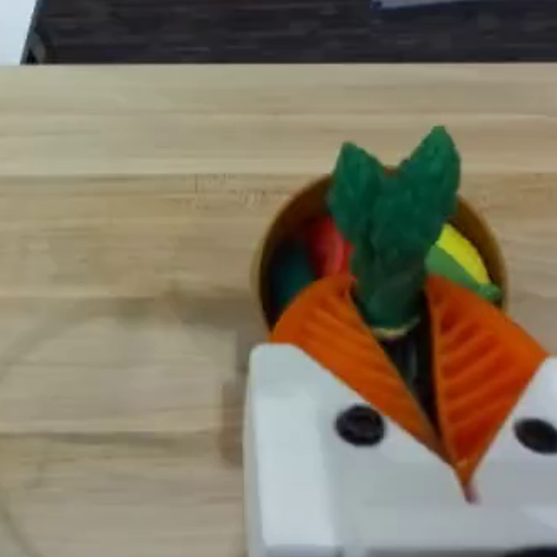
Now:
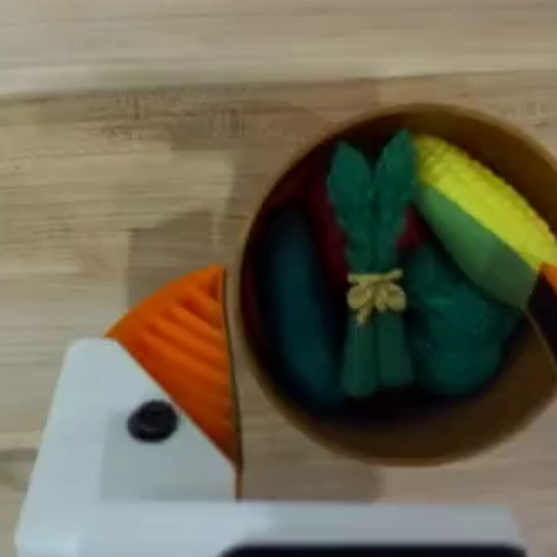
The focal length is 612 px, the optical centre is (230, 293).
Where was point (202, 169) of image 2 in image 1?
[239, 229]
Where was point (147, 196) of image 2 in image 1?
[199, 246]
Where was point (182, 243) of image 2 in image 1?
[222, 280]
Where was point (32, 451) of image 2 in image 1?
[95, 435]
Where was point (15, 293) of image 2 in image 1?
[98, 310]
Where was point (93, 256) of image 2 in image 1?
[157, 286]
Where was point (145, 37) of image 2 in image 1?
[206, 143]
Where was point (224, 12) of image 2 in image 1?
[260, 130]
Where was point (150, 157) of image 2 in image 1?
[203, 220]
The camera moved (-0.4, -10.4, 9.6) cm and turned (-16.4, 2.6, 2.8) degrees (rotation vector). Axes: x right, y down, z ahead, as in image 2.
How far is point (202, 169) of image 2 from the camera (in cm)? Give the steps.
Same point in image 1: (239, 229)
Lens distortion: small
Corrected for the turn = (239, 229) rotated by (16.4, -2.6, -2.8) degrees = (203, 41)
Disparity in y = 41 − 169 = -128 px
Pixels from centre = 41 − 293 = -252 px
Depth = (focal length × move down − pixels from centre × move ahead) ÷ disparity = (612 × (-10.4) − (-252) × 9.6) ÷ (-128) = (-6364.8 − (-2419.2)) ÷ (-128) = -3945.6 ÷ (-128) = 30.8 cm
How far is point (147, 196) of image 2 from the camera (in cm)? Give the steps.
Same point in image 1: (199, 246)
Lens distortion: small
Corrected for the turn = (199, 246) rotated by (16.4, -2.6, -2.8) degrees = (161, 63)
Disparity in y = 63 − 196 = -133 px
Pixels from centre = 63 − 293 = -230 px
Depth = (focal length × move down − pixels from centre × move ahead) ÷ disparity = (612 × (-10.4) − (-230) × 9.6) ÷ (-133) = (-6364.8 − (-2208)) ÷ (-133) = -4156.8 ÷ (-133) = 31.3 cm
